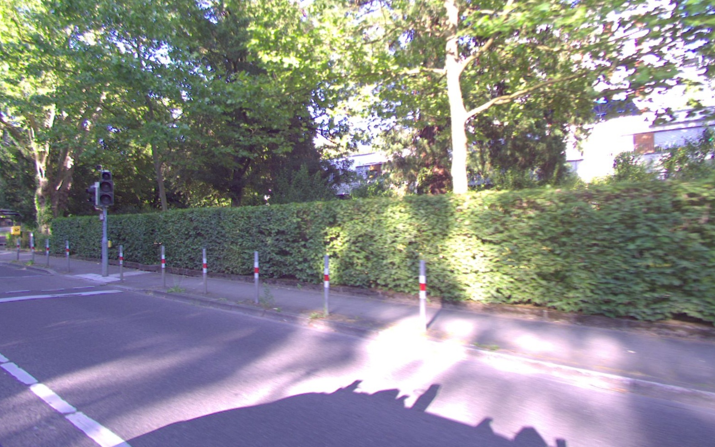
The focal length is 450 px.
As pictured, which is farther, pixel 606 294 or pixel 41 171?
pixel 41 171

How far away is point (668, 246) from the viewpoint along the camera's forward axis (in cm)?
611

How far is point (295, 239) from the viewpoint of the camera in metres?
10.1

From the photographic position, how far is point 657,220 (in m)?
5.86

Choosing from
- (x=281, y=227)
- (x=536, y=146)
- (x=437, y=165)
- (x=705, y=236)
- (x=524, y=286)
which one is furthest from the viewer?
(x=437, y=165)

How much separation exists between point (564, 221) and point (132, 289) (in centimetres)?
1003

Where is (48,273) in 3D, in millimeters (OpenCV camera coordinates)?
(-10642, 1670, 15259)

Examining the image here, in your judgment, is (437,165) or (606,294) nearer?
(606,294)

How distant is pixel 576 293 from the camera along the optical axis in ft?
21.8

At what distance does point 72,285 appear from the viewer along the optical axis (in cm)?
1244

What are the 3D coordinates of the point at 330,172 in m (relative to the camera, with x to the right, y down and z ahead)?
(-1.48, -2.68, 24.44)

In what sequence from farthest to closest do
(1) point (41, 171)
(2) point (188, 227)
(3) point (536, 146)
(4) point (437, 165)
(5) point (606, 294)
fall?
(1) point (41, 171) → (4) point (437, 165) → (3) point (536, 146) → (2) point (188, 227) → (5) point (606, 294)

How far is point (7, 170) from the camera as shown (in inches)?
1093

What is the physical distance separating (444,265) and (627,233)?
8.97 feet

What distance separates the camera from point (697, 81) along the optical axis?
8.85 metres

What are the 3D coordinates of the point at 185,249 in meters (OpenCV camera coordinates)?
(-4.98, 0.73, 12.99)

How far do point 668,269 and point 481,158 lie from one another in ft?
49.6

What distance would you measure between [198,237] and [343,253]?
6.39 m

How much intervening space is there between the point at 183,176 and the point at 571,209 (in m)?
23.6

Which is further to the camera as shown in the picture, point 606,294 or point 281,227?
point 281,227

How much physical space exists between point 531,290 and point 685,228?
2.06m

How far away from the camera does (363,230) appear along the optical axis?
883 cm

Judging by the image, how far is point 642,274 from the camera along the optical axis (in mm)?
6011
